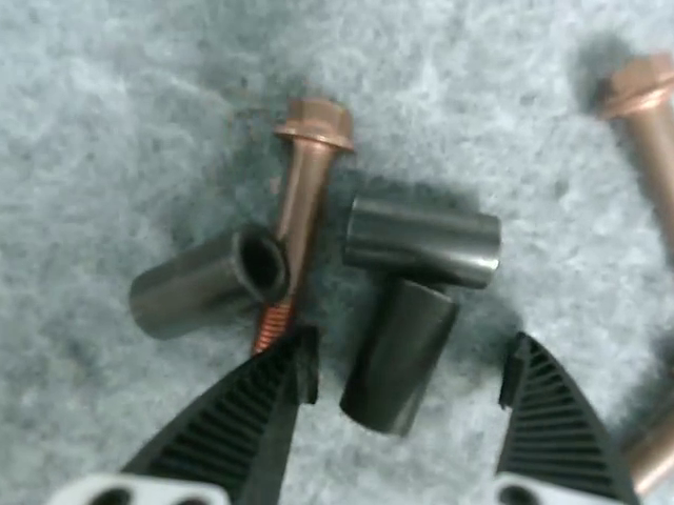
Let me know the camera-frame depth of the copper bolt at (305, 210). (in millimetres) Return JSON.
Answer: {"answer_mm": 110}
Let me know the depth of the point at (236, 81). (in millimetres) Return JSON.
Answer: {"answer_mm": 118}
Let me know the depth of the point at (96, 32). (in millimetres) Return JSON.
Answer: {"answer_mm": 119}
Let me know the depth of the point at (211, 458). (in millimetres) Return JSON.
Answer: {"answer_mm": 81}
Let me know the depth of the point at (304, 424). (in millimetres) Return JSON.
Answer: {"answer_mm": 119}
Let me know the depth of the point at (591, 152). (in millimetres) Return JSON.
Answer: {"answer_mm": 116}
